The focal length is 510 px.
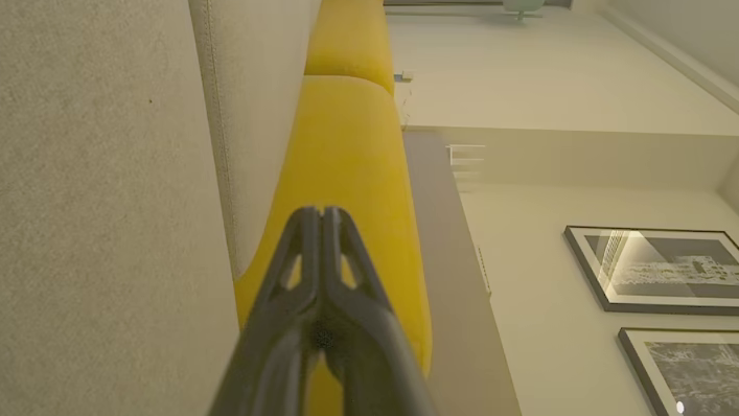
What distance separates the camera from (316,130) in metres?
1.309

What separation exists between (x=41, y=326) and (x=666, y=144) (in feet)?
7.594

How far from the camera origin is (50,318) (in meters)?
0.207

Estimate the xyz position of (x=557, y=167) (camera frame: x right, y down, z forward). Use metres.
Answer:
(0.753, -0.170, 2.141)

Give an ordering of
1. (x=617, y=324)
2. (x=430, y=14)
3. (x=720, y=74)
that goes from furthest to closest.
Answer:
(x=430, y=14), (x=720, y=74), (x=617, y=324)

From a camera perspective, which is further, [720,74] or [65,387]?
[720,74]

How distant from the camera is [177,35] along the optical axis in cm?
33.8

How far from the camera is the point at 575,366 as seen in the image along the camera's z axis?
152.8 centimetres

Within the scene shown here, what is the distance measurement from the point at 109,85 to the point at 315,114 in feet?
3.808

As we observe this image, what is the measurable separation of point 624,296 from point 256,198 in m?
1.368

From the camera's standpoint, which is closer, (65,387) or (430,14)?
(65,387)

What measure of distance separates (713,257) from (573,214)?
46.7 centimetres

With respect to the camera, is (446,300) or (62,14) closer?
(62,14)

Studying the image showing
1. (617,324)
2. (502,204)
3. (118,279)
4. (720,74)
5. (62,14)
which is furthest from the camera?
(720,74)

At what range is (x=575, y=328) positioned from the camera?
163.2cm

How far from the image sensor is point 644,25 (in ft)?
9.697

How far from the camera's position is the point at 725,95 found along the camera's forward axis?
2.317 meters

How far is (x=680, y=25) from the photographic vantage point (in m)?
2.677

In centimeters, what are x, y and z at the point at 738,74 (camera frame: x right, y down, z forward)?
(164.7, -59.9, 235.1)

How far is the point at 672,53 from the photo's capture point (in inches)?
103.96

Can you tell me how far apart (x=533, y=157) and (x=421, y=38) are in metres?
1.097

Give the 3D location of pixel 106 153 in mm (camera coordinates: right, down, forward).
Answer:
(-131, -27, 240)

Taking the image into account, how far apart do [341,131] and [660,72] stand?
2004 millimetres
